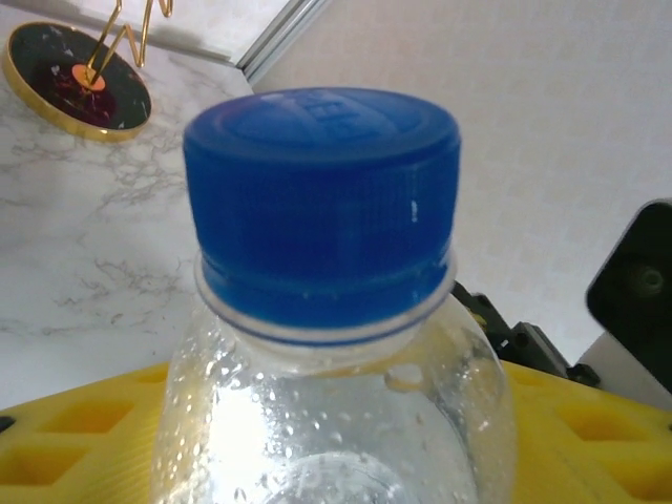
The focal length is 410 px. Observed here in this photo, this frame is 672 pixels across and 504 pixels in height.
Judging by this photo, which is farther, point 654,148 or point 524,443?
point 654,148

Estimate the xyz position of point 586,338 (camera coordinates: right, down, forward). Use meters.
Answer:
(0.382, 0.134, 0.618)

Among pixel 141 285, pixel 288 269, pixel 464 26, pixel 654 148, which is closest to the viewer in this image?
pixel 288 269

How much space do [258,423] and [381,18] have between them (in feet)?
2.505

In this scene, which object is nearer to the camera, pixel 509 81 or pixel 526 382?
pixel 526 382

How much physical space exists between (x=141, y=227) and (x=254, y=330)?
0.452 meters

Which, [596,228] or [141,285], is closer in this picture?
[141,285]

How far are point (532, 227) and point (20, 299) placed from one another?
64.4 cm

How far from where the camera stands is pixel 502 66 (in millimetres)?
611

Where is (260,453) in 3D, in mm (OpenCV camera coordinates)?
(-12, 32, 65)

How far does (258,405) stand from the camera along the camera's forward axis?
67mm

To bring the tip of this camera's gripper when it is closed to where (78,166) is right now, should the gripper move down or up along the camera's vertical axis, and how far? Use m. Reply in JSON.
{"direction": "up", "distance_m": 0.121}

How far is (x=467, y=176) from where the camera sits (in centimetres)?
66.8

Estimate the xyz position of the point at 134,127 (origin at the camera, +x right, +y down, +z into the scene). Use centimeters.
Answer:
(-24.5, -15.0, 50.1)

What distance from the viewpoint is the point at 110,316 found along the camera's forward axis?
394mm

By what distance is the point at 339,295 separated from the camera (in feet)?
0.205

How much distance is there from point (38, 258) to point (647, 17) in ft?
2.445

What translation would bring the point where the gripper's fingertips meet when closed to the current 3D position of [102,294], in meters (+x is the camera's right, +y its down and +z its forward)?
(-0.228, 0.014, 0.303)

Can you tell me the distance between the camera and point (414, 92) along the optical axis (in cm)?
69.0

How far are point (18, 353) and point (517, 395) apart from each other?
388 millimetres

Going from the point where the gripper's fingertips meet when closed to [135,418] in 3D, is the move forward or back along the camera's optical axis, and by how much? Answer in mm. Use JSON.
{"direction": "back", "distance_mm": 29}

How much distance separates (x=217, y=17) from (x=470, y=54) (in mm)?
421

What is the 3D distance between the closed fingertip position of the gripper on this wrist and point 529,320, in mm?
648

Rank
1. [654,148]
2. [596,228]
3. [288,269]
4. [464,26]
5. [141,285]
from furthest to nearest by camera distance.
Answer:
1. [464,26]
2. [596,228]
3. [654,148]
4. [141,285]
5. [288,269]

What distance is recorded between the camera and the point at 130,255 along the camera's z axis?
0.440 metres

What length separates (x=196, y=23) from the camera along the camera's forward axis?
67.7cm

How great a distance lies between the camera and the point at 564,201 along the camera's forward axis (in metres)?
0.600
